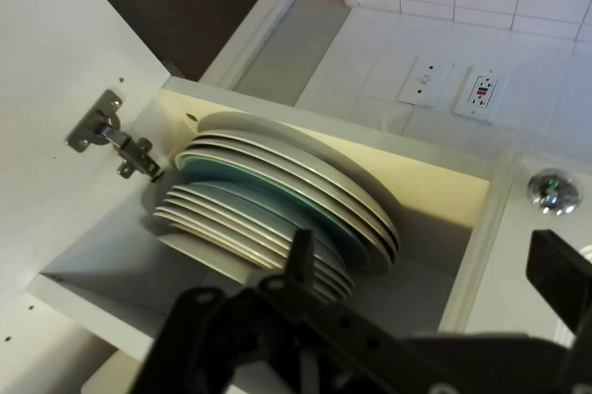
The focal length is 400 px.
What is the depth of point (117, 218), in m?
0.45
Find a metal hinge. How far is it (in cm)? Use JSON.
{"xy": [97, 132], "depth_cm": 39.9}
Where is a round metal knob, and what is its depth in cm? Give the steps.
Position in the image: (556, 193)
Edges: (535, 174), (574, 209)
Size in pixels = sqrt((574 - 535)^2 + (209 - 174)^2) = 52 px
Physical size ≈ 3.7 cm
Distance from the camera = focal length * physical size / size in pixels = 400 * 3.7 / 52 = 28.5 cm
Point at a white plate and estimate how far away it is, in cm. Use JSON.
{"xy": [273, 145], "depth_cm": 38.8}
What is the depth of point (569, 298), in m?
0.13
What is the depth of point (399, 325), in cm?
51.4
